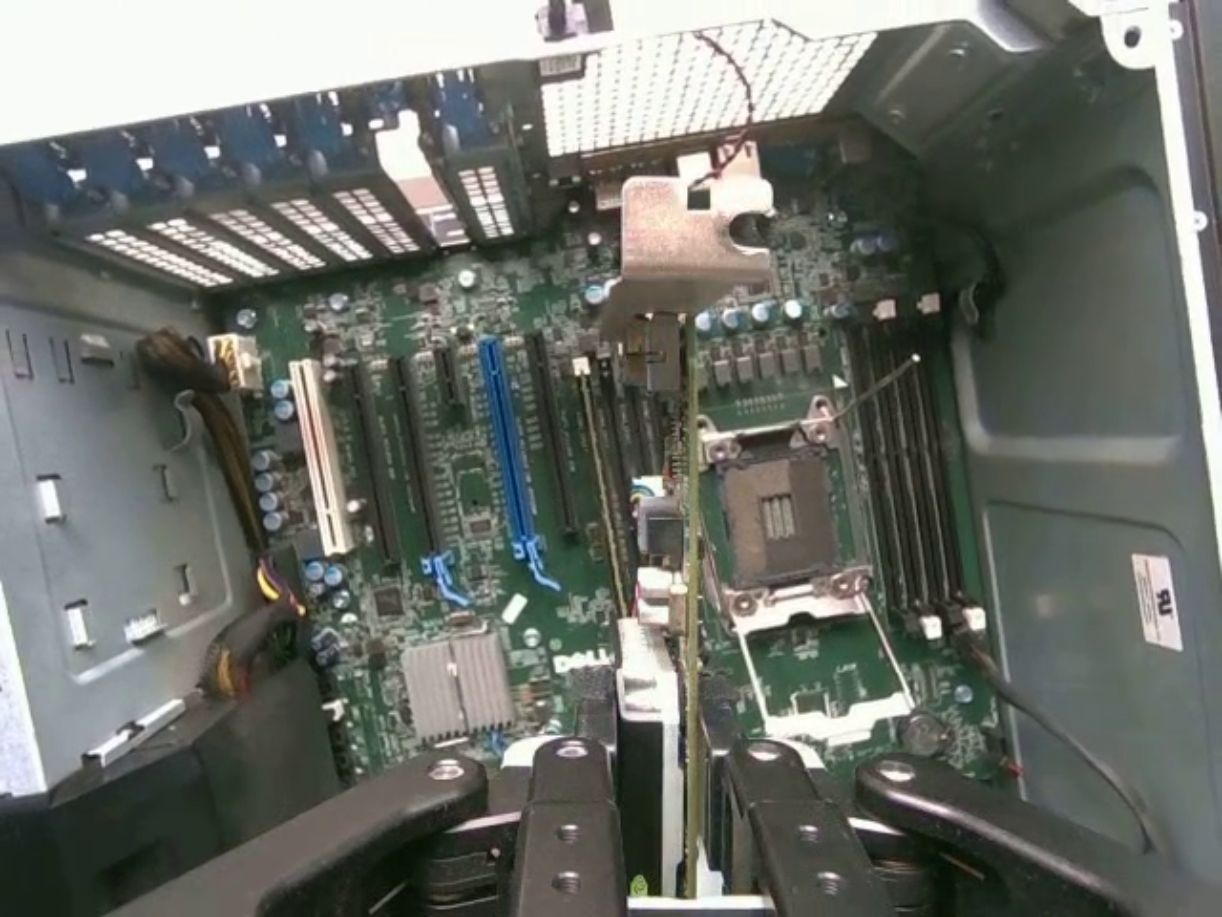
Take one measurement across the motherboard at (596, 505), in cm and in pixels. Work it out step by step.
Physical size: about 31.2 cm
Endpoints: (274, 549), (957, 457)
Apparent size = sqrt((957 - 274)^2 + (549 - 457)^2) = 689 px
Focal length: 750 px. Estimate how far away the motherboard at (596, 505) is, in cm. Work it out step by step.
Depth = focal length * physical size / apparent size = 750 * 31.2 / 689 = 34.0 cm
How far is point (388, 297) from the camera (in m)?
0.336
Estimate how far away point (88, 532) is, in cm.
23.3
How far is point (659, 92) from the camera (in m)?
0.258
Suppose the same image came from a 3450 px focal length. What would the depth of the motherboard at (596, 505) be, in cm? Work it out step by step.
Depth = focal length * physical size / apparent size = 3450 * 31.2 / 689 = 156.2 cm
